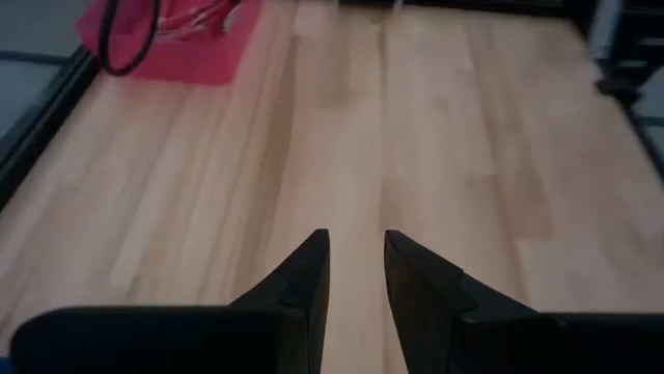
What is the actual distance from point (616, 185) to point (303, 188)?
1.206ft

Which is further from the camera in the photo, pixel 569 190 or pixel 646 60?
pixel 646 60

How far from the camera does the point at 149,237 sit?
32.8 cm

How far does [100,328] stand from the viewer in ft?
0.115

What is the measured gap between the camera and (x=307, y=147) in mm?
399

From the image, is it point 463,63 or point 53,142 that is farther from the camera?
point 463,63

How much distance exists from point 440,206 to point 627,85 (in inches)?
14.44

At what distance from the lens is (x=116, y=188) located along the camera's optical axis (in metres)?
0.356

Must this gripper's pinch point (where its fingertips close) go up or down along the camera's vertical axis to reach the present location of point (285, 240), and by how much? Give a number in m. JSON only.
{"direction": "down", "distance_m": 0.031}

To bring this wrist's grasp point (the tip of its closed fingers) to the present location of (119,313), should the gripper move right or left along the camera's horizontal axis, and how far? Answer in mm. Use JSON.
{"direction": "left", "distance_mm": 33}

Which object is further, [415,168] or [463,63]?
[463,63]

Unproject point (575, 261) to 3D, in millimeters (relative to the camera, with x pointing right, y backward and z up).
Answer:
(245, -337, -72)

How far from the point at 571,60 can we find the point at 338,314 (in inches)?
20.73

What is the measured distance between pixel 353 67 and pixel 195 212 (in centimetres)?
29.7

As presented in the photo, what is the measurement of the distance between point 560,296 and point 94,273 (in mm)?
438

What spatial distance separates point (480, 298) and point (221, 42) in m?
0.423

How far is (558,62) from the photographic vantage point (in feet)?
1.680

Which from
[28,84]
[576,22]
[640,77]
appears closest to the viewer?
[576,22]

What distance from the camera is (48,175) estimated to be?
36.1cm

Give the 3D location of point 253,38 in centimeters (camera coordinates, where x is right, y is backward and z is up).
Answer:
(-12.3, -50.9, 23.0)

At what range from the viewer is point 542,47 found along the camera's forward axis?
53.2cm

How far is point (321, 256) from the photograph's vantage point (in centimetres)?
8.4

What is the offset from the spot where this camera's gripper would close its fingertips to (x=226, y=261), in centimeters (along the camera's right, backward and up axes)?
(-11.3, -21.0, -4.8)

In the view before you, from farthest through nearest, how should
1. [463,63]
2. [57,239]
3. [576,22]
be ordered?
[576,22] → [463,63] → [57,239]

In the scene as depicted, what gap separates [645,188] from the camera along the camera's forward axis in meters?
0.391

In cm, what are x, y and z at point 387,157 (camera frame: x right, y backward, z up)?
(6.3, -39.7, 3.9)

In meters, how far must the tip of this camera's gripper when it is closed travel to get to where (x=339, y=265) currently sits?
0.220
